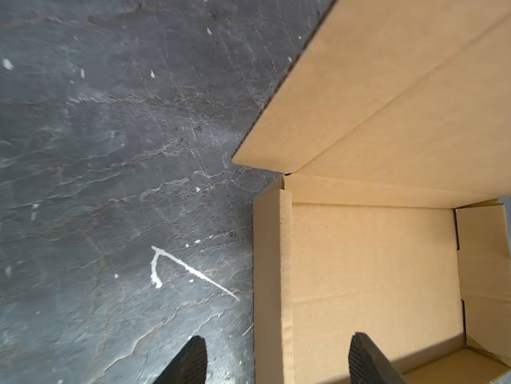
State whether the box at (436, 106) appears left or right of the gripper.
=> right
